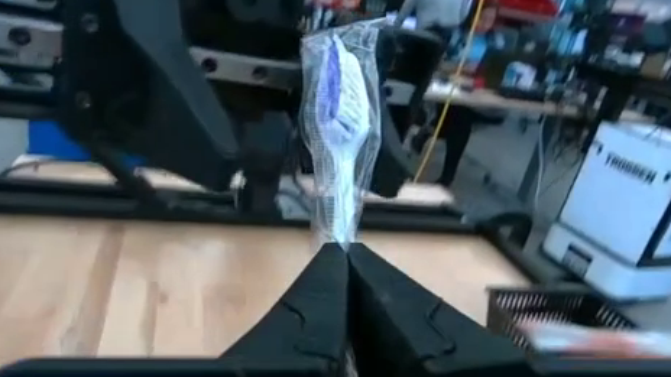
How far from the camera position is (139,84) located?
0.126 meters

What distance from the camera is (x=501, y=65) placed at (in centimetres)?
278.2

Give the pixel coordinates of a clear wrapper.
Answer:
[336,107]

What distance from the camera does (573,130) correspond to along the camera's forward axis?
9.091 feet

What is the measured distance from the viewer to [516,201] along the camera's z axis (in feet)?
10.597

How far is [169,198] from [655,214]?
2.299m

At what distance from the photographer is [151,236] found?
0.575 m

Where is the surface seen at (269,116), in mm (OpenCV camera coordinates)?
(-27, -30, 190)

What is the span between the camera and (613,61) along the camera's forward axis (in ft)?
7.629

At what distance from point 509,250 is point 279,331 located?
71.0cm

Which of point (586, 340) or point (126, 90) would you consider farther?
point (586, 340)

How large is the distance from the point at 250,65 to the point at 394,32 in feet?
0.192

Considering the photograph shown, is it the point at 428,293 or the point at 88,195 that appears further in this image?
the point at 88,195

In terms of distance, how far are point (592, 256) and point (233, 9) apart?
8.739 feet

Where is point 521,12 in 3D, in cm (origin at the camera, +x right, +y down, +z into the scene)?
(154.9, -148.1, 402.1)

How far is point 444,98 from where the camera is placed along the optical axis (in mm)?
2311

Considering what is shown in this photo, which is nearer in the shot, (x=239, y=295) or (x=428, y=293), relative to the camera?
(x=428, y=293)

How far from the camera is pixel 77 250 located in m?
0.516
